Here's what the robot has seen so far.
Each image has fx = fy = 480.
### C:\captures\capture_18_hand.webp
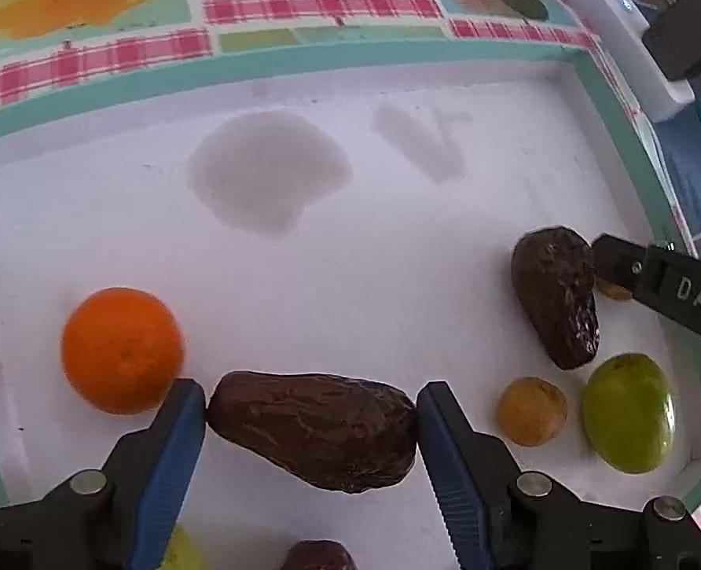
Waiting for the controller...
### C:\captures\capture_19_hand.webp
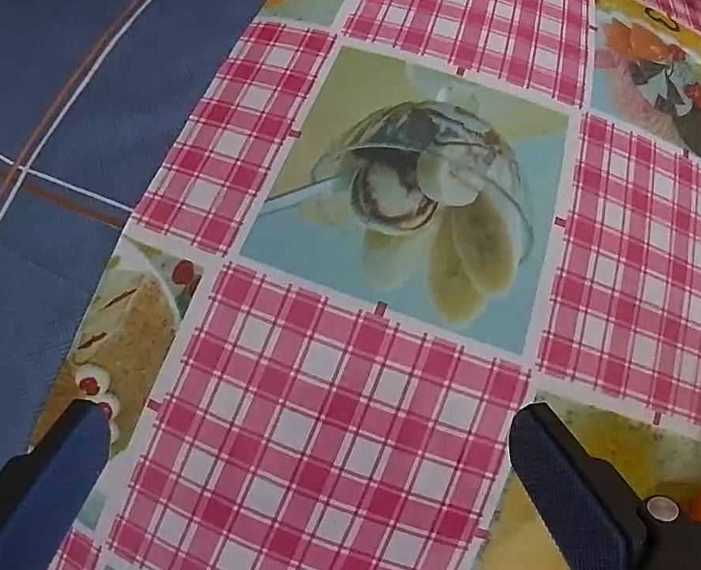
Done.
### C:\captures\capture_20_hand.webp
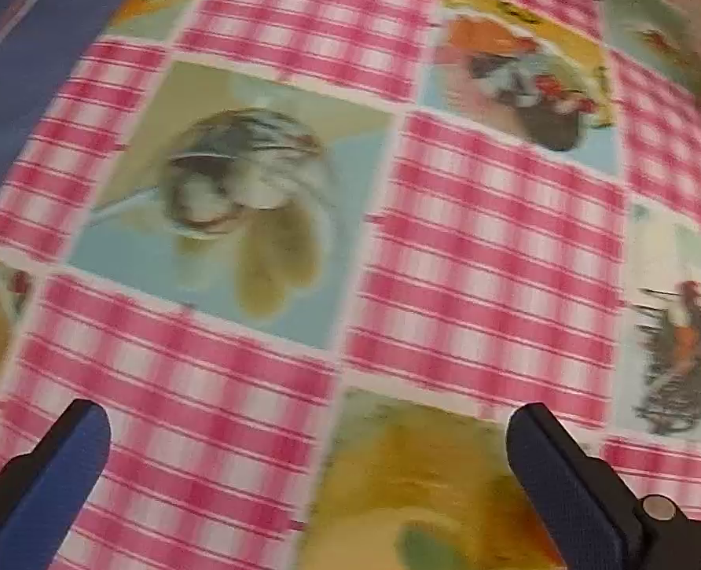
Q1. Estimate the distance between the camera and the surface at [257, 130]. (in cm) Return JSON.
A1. {"estimate_cm": 21}

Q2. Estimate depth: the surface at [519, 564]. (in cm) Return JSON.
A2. {"estimate_cm": 17}

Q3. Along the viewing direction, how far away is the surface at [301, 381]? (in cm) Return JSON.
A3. {"estimate_cm": 18}

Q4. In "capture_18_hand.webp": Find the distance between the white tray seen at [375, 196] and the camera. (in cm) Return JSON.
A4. {"estimate_cm": 18}

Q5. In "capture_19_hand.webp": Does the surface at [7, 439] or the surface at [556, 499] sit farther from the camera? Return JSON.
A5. {"estimate": "surface at [7, 439]"}

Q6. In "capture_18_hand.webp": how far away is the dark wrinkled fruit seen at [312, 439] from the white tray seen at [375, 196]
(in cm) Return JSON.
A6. {"estimate_cm": 11}

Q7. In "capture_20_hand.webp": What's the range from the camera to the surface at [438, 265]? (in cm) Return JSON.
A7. {"estimate_cm": 20}

